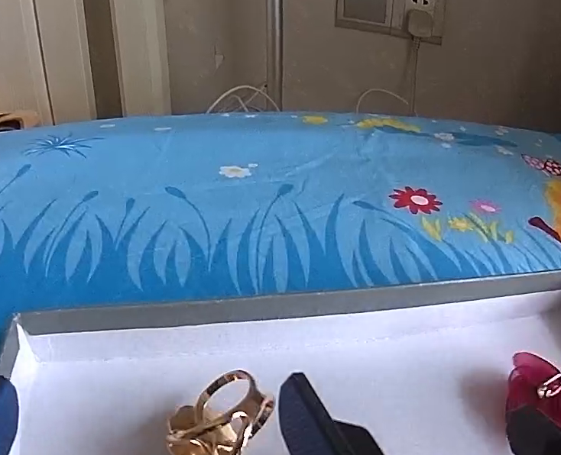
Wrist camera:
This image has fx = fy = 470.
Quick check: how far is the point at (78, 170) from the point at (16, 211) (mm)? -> Around 55mm.
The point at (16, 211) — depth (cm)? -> Around 26.5cm.
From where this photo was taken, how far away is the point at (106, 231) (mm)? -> Around 261mm.
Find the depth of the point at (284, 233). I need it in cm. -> Around 27.5cm.
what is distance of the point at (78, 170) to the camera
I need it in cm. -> Around 30.3cm.
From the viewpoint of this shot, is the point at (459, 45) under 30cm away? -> No.
